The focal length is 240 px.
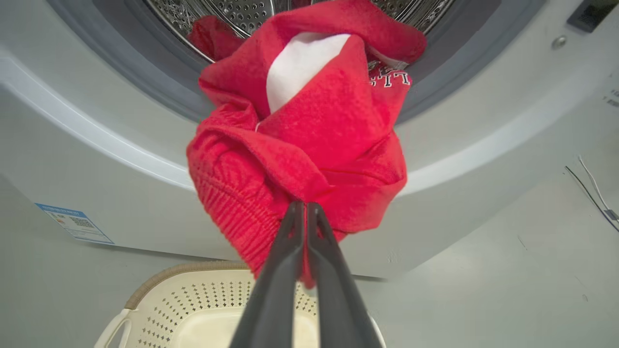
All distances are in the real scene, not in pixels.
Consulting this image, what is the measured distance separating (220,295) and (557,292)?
84.1cm

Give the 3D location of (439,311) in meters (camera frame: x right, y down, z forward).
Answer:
(0.263, 0.286, 0.465)

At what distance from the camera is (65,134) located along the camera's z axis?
17.9 cm

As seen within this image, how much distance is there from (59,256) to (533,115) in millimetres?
604

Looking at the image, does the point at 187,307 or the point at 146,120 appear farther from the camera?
the point at 187,307

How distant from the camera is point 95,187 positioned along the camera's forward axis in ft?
0.731

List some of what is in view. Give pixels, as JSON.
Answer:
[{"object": "clothes", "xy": [310, 140]}, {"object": "steel drum", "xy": [242, 14]}]

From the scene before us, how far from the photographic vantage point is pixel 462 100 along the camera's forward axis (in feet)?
0.581

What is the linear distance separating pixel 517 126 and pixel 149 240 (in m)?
0.420

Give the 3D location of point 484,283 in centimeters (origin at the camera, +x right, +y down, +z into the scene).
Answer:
(41.4, 27.0, 54.2)

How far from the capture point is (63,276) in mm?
328

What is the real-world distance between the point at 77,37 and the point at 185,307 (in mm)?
328

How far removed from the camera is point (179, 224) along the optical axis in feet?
0.916

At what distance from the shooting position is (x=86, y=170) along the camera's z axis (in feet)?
0.673

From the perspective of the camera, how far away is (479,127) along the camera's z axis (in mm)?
193

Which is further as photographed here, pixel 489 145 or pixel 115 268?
pixel 115 268

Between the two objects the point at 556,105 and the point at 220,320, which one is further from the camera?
the point at 220,320

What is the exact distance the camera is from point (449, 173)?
0.731ft
